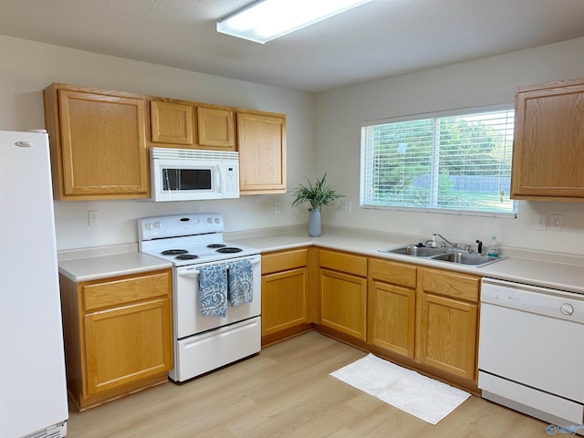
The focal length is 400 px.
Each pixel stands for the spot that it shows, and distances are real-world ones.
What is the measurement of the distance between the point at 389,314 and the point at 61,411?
7.37 ft

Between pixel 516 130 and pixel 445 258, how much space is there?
1.09 m

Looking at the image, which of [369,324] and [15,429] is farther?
[369,324]

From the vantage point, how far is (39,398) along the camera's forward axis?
2.14 metres

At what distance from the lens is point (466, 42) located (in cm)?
266

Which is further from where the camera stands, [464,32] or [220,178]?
[220,178]

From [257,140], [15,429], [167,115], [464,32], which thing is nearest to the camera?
[15,429]

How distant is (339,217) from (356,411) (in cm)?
209

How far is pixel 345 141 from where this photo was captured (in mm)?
4113

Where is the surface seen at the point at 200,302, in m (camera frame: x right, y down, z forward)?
(-0.65, 0.59, 2.82)

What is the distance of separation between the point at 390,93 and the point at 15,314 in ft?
10.8

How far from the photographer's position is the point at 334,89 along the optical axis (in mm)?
4148

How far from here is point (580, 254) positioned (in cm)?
266

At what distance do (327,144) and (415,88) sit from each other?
1127 mm

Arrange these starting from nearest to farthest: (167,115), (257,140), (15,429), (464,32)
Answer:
1. (15,429)
2. (464,32)
3. (167,115)
4. (257,140)

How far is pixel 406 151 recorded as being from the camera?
12.0 feet

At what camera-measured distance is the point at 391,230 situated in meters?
3.75

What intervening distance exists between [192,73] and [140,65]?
436mm

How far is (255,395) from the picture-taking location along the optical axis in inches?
107

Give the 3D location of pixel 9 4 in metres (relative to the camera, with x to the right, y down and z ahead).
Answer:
(-1.45, -1.10, 2.05)

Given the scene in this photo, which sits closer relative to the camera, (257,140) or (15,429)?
(15,429)

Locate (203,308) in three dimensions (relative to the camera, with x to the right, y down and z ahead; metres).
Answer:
(-0.62, 0.63, 2.80)

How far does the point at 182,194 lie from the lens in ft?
9.79
